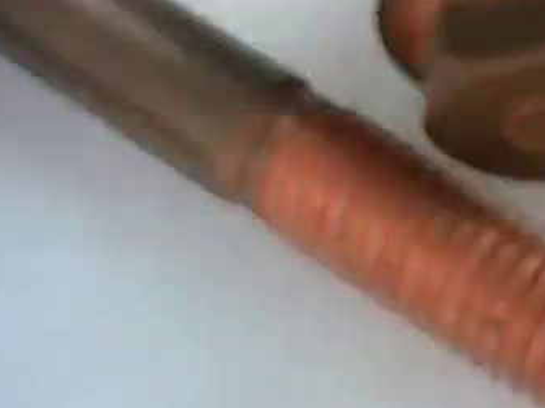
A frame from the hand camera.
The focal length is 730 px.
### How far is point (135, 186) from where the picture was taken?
Roughly 134 millimeters from the viewpoint.

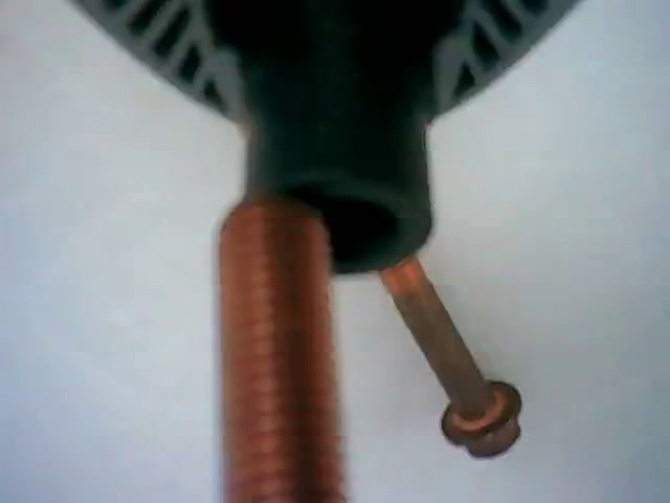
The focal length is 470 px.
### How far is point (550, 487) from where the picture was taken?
Roughly 194 millimeters from the viewpoint.

